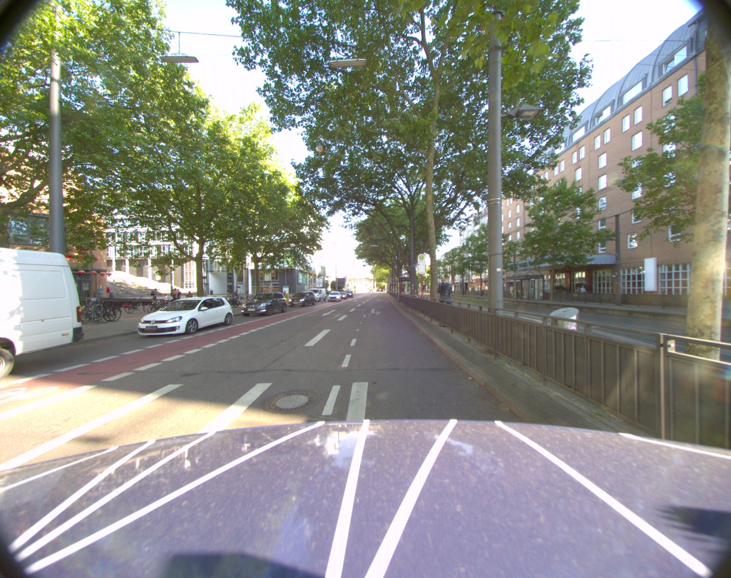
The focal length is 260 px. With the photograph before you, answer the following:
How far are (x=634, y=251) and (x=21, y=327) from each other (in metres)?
44.7

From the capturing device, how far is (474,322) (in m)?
5.85

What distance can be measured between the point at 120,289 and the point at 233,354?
176 feet

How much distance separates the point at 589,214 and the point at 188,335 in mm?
28928

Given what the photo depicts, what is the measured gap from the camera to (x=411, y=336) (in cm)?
885

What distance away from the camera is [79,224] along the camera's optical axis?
41.0 feet

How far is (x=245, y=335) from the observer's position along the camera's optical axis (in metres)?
10.3

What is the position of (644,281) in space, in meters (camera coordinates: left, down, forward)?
(-30.16, -1.12, 27.86)

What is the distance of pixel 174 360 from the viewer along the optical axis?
669 cm

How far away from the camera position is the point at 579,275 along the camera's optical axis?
3748cm

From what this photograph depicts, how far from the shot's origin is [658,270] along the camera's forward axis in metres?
26.8

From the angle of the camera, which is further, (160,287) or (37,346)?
(160,287)

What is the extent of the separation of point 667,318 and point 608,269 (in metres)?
27.1

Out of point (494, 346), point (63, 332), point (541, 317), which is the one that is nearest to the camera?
point (494, 346)

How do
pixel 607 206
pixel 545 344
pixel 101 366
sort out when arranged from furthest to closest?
1. pixel 607 206
2. pixel 101 366
3. pixel 545 344

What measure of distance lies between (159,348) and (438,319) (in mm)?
9337

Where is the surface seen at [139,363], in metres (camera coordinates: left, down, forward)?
(5.68, 1.80, 6.42)

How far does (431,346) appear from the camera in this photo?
23.4ft

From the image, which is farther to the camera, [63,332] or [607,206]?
[607,206]

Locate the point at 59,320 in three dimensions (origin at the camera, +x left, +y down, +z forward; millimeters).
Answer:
(7007, 654, 5841)

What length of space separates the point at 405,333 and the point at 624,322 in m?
11.0

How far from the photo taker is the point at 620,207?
30.7 m

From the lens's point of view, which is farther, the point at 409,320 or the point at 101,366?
the point at 409,320
